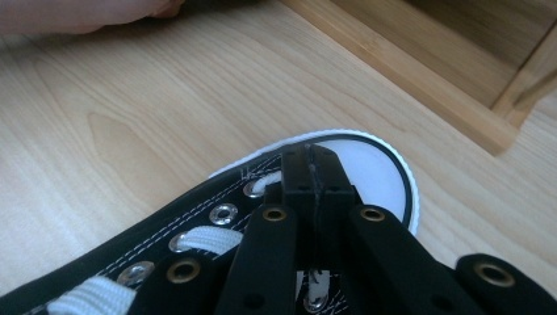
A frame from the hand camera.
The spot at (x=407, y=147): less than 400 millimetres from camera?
yes
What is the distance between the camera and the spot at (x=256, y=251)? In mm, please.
60
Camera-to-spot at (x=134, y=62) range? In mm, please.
191
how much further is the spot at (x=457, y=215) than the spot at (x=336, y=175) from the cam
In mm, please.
75
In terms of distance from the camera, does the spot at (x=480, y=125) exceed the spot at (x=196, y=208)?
yes
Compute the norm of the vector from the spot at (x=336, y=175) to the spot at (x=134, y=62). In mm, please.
169
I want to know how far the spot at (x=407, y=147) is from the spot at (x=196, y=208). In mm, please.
139
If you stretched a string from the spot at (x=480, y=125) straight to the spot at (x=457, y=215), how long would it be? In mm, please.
63
